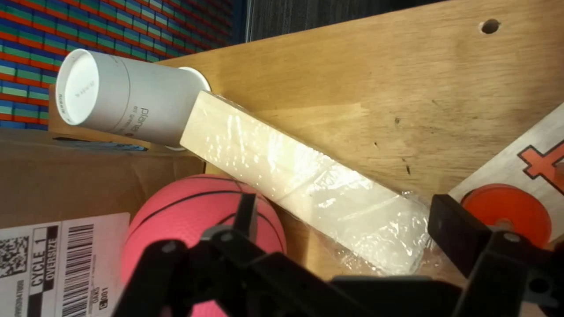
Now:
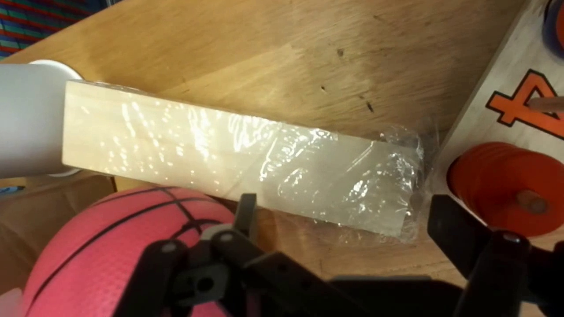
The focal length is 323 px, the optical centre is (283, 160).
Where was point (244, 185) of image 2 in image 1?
[292, 197]
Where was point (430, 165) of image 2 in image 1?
hidden
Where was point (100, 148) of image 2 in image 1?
[205, 140]
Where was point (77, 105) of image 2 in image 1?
[201, 107]
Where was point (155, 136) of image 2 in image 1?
[243, 143]
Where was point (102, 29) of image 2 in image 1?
[233, 57]
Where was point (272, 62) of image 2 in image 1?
[343, 113]
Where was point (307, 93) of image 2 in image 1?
[362, 144]
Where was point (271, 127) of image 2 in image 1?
[325, 162]
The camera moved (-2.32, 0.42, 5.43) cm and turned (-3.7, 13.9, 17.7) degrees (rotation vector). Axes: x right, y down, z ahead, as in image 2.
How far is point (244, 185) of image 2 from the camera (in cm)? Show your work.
Match in image 1: (292, 197)
Lens distortion: small
Without the rotation = (292, 197) rotated by (3.7, -13.9, -17.7) degrees = (222, 184)
Shift in x = 222 - 244 = -22 px
Pixels from centre = 222 - 283 = -61 px
Depth = (focal length * move right - pixels from centre * move ahead) / shift = (323 * (-2.32) - (-61) * 5.43) / (-22) = (-749.36 - (-331.23)) / (-22) = -418.13 / (-22) = 19.0 cm
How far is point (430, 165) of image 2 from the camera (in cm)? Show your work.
Match in image 1: hidden, so can't triangulate
Estimated depth: about 18.8 cm
